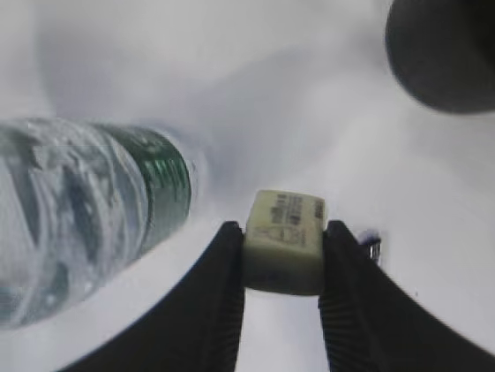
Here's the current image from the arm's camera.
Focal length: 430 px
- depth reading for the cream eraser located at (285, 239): 4.2 inches
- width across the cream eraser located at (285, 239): 0.8 inches
